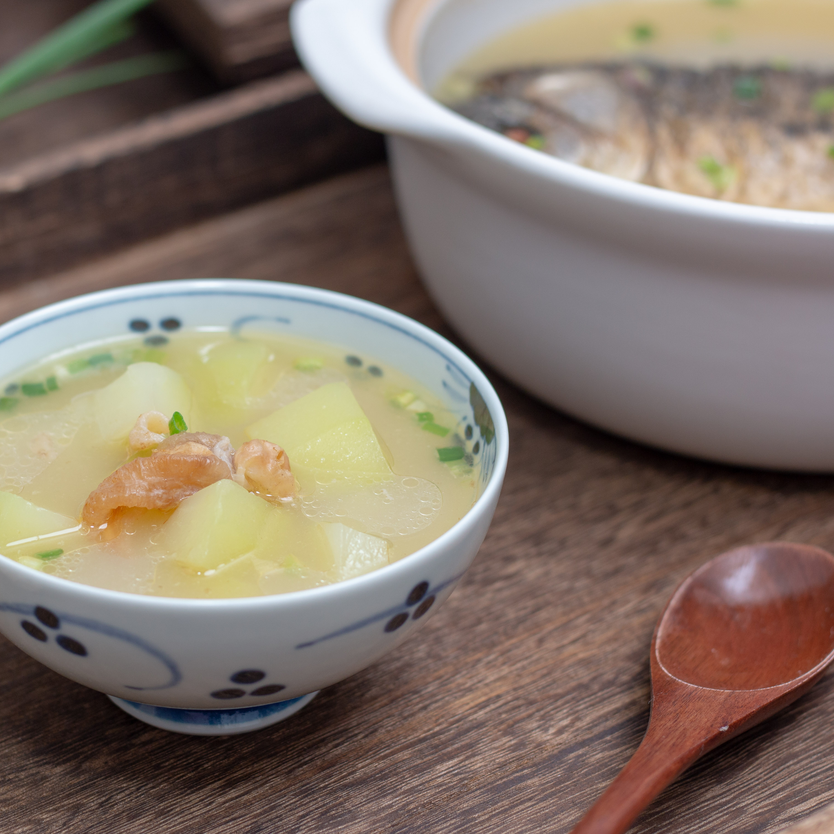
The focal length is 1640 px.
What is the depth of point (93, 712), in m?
0.339
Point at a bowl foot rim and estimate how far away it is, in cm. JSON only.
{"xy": [213, 715], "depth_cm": 32.8}
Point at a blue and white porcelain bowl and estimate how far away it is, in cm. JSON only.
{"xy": [209, 634], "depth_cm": 28.7}
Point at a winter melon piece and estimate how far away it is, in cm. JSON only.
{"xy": [326, 438], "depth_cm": 33.3}
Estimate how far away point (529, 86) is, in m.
0.437
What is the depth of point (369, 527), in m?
0.319
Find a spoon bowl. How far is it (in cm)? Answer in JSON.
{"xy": [757, 618], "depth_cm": 35.1}
